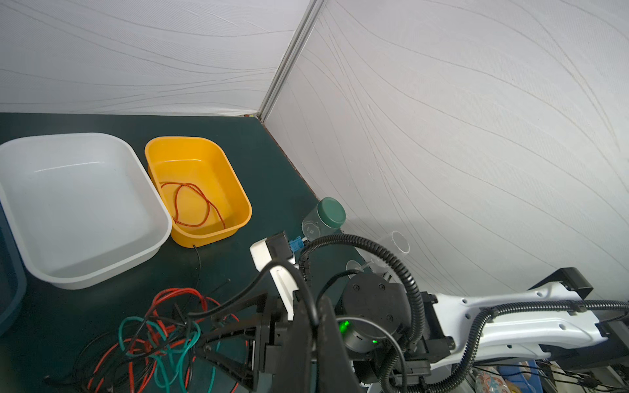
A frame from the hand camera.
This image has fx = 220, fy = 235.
Which of the spot at (160,328) or the spot at (460,224) is the shorter distance from the camera? Answer in a sentence.
=> Of the spot at (160,328) and the spot at (460,224), the lower depth value goes to the spot at (160,328).
Which of the spot at (466,134) or the spot at (319,152) is the shorter distance from the camera? Answer in a sentence.
=> Of the spot at (466,134) and the spot at (319,152), the lower depth value goes to the spot at (466,134).
Which of the spot at (83,38) or the spot at (463,79) is the shorter distance from the camera? Answer in a sentence.
=> Of the spot at (83,38) and the spot at (463,79), the lower depth value goes to the spot at (83,38).
Looking at this photo, what's the depth of the spot at (545,112)? Answer in a sentence.
=> The z-distance from the camera to the spot at (545,112) is 44 cm.
Say how far the spot at (460,224) is from the spot at (160,328). Answer in a sentence.
=> A straight line from the spot at (460,224) to the spot at (160,328) would be 68 cm long.
Tell me how far it is between the spot at (463,79) and the spot at (319,152). Answer in a sentence.
=> The segment joining the spot at (463,79) and the spot at (319,152) has a length of 44 cm.
